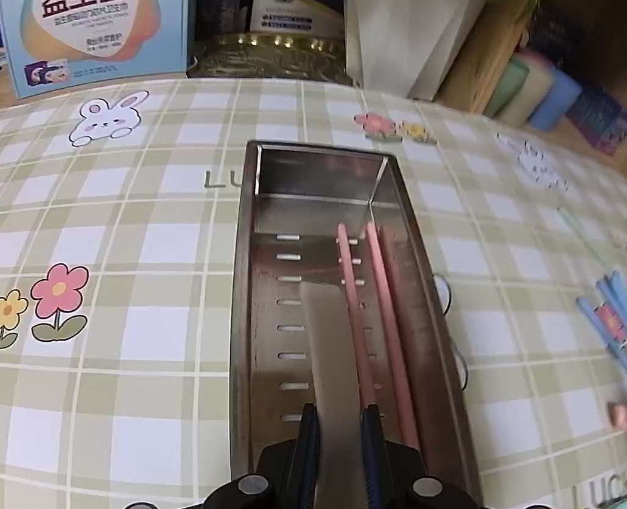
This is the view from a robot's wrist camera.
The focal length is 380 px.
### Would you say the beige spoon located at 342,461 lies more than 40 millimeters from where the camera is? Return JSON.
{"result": true}

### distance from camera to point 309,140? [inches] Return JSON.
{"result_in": 12.1}

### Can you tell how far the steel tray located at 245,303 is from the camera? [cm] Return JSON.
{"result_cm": 15.4}

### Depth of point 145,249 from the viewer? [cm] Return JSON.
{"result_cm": 21.4}

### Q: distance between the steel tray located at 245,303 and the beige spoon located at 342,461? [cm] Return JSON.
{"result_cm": 7.5}

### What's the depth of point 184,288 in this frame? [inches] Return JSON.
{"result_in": 7.9}

